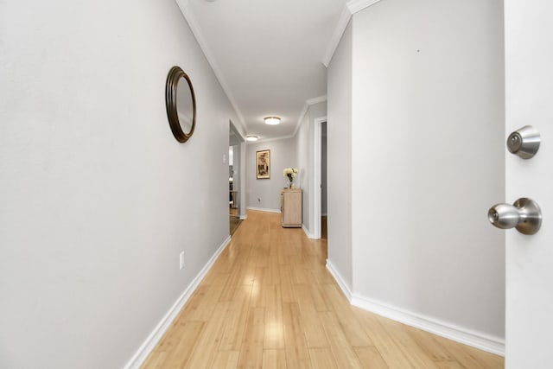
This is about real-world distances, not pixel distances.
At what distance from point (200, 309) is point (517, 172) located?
6.30 ft

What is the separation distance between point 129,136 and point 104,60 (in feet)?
1.11

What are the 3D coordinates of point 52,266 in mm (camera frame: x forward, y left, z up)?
(771, 717, -262)

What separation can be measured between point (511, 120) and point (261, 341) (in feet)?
5.02

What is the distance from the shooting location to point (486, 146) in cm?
135

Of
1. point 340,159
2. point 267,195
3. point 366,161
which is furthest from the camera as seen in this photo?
point 267,195

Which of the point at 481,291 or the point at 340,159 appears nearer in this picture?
the point at 481,291

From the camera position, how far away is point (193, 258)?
212 centimetres

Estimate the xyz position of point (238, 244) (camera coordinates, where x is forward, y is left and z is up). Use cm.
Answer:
(367, 58, -91)

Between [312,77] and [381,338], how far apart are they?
115 inches

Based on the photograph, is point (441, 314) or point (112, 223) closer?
point (112, 223)

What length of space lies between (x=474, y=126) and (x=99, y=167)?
192 cm

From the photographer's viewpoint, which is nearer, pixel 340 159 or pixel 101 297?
pixel 101 297

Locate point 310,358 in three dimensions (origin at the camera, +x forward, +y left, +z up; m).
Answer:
(1.31, -0.18, -0.94)

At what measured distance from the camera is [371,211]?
5.86ft

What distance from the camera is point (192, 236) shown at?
2.08 metres

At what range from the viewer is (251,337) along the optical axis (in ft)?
4.83

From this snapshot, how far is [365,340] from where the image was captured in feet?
4.76

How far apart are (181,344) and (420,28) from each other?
246 cm

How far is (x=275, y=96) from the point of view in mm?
3896

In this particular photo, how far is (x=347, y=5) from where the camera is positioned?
1.86 metres

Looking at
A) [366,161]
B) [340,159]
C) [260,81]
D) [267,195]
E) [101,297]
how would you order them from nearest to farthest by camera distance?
[101,297]
[366,161]
[340,159]
[260,81]
[267,195]

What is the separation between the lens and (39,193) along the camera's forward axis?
73 cm
